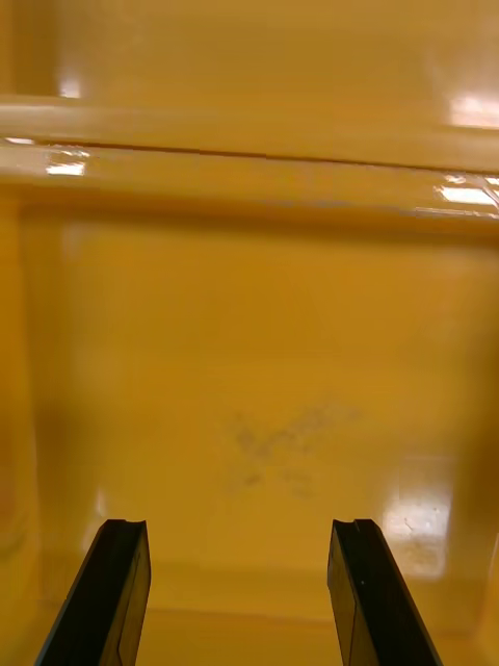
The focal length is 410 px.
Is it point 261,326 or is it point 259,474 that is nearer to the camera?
point 261,326

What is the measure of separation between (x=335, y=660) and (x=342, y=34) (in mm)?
367

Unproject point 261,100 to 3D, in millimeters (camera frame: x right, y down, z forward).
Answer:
(11, -117, 206)

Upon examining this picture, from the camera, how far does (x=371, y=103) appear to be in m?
0.205

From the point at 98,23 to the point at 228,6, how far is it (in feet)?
0.211

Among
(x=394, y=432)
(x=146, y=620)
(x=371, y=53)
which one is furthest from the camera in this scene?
(x=146, y=620)

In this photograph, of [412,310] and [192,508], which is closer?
[412,310]

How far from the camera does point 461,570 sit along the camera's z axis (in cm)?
27.1

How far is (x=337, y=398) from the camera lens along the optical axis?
0.796 feet

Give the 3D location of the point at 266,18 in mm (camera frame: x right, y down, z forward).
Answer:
(13, -153, 197)

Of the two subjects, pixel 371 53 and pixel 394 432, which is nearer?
pixel 371 53

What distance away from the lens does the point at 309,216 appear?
19.1 cm

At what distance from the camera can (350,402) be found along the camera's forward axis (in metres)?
0.243

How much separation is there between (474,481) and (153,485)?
20.2 centimetres

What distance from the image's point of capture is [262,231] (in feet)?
0.726

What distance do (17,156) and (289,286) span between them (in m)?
0.140

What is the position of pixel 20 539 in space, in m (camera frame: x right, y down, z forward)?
(-0.135, 0.126, 0.248)

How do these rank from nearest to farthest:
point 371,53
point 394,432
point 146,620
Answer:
1. point 371,53
2. point 394,432
3. point 146,620

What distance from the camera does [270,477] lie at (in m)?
0.255

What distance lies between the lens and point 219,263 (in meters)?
0.226

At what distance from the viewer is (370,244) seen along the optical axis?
0.222 m

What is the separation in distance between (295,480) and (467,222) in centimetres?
17.4

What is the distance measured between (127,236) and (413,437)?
0.671ft
